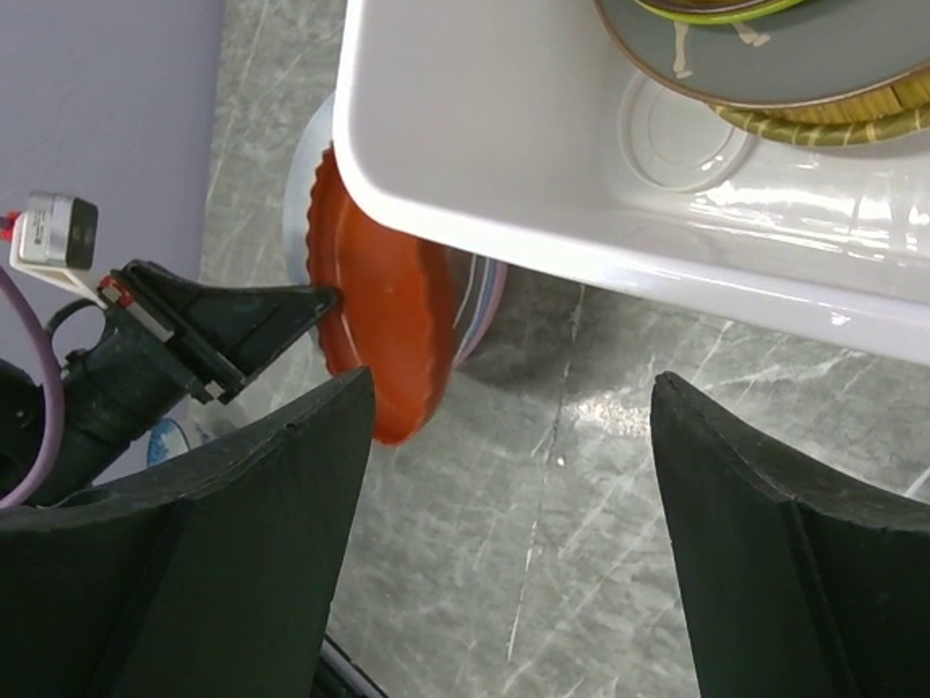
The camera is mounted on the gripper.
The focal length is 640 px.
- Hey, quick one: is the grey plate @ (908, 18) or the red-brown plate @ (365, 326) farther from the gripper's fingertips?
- The red-brown plate.
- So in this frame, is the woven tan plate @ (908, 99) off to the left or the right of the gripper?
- Right.
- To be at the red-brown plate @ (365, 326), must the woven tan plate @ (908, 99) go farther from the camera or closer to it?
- Farther.
